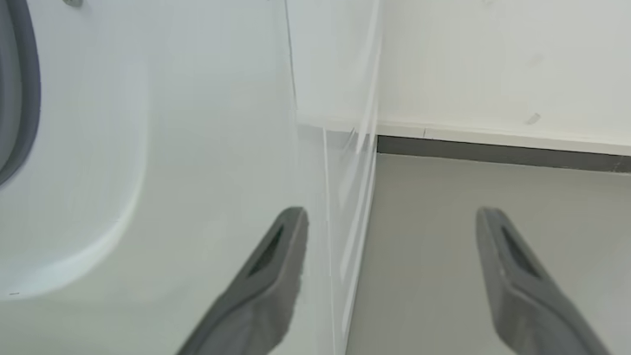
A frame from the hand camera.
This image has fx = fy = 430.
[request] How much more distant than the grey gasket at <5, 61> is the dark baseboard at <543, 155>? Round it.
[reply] 23 in
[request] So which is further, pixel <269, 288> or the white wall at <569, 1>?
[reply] the white wall at <569, 1>
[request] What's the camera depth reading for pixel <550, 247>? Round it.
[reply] 26 in
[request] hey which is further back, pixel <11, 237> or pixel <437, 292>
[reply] pixel <437, 292>
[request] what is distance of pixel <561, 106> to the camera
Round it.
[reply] 30 in
